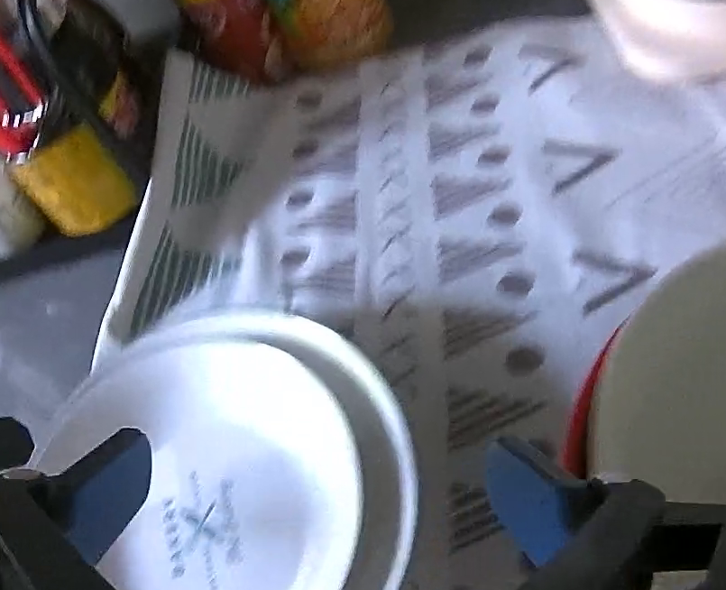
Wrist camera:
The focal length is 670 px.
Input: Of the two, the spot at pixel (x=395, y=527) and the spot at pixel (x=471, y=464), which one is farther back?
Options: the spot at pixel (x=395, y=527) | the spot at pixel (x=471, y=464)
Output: the spot at pixel (x=471, y=464)
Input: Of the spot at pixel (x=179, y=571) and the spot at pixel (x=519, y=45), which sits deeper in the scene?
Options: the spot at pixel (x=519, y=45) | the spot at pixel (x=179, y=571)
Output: the spot at pixel (x=519, y=45)
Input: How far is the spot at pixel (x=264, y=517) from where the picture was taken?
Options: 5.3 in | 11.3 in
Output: 11.3 in
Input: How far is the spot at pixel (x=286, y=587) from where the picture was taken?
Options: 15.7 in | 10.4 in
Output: 10.4 in
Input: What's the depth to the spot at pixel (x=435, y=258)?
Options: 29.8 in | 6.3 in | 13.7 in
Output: 13.7 in
